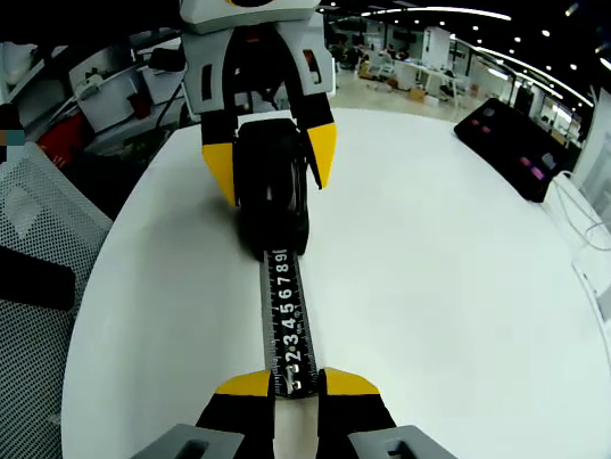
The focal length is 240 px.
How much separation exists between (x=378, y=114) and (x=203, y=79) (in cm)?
38.6

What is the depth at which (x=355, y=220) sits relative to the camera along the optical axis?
0.205 meters

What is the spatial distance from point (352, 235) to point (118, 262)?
21.7 cm

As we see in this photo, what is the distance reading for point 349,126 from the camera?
1.173 feet

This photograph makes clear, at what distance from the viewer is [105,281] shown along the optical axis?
160 mm

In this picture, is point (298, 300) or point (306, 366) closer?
point (306, 366)

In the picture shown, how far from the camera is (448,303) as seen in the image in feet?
0.487

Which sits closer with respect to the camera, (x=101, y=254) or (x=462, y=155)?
(x=101, y=254)

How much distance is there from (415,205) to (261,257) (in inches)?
6.19

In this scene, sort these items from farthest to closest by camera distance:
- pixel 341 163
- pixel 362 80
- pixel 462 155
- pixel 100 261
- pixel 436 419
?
pixel 362 80, pixel 462 155, pixel 341 163, pixel 100 261, pixel 436 419

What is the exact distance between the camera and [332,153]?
0.162 meters

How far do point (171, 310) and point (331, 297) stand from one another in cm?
11.4

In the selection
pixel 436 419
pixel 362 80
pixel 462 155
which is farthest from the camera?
pixel 362 80

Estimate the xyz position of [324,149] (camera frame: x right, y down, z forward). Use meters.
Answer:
(0.013, -0.055, 0.160)

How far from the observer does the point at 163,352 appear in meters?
0.123

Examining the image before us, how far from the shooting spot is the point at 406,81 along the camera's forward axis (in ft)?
10.454

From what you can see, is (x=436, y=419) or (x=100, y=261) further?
(x=100, y=261)

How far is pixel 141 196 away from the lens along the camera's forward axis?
253 mm

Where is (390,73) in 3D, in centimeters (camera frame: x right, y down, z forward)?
(142.8, -263.8, 324.3)

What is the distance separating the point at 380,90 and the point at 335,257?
397.3cm

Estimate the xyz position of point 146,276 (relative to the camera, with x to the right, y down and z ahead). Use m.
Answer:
(-0.133, 0.036, 0.167)

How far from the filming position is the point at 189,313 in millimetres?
145

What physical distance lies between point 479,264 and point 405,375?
0.411 ft
